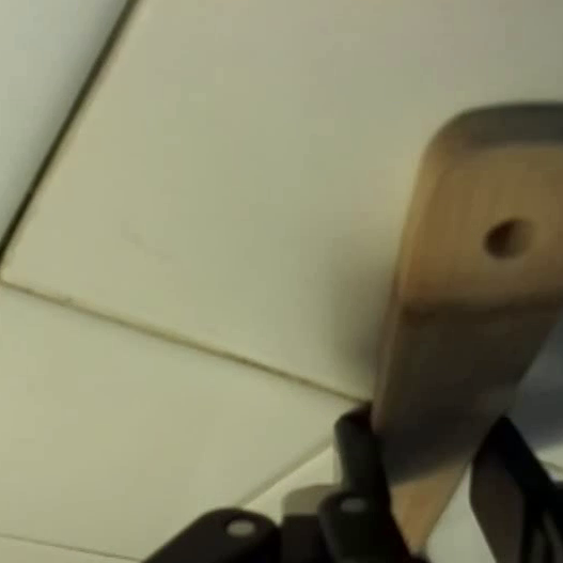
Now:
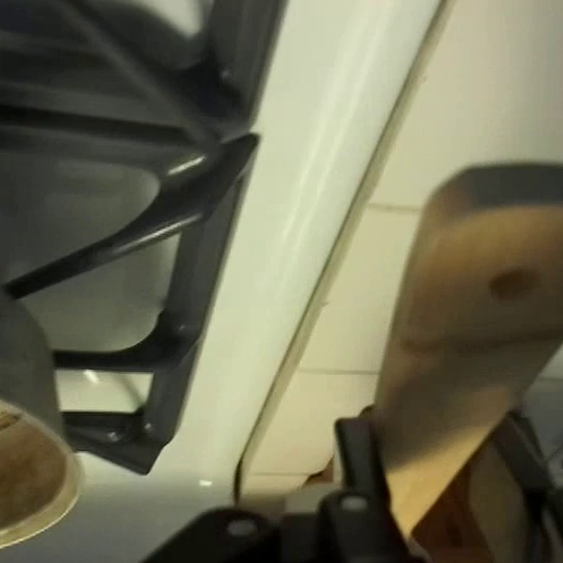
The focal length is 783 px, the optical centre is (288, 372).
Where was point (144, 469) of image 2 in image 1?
out of view
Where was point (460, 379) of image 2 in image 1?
moved
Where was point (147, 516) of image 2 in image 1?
out of view
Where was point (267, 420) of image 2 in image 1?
out of view
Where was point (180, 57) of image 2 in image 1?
out of view
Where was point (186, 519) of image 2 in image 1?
out of view
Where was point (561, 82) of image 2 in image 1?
[133, 461]
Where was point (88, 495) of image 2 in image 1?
out of view
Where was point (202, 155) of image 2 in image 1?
out of view
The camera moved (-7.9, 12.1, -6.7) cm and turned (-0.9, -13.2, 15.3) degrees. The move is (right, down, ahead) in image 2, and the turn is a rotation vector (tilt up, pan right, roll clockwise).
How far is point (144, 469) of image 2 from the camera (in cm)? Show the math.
Match in image 1: out of view, so can't triangulate
Depth ≈ 44.4 cm
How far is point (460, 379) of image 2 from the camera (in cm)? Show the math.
Match in image 1: it moved, so can't triangulate
Depth ≈ 13.3 cm
